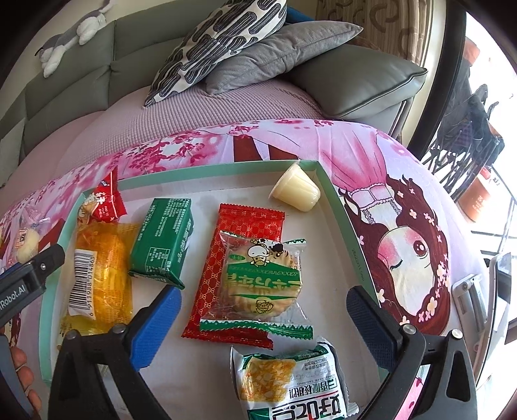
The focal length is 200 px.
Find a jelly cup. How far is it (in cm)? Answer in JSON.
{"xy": [296, 190], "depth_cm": 16.8}
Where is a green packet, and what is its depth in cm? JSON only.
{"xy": [161, 239], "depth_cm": 13.7}
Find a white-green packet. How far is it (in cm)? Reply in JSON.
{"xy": [284, 381], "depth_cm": 8.5}
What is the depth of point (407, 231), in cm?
17.3
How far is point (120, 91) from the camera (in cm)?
54.2
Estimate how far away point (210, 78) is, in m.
0.343
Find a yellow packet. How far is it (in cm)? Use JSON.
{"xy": [97, 274], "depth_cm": 10.1}
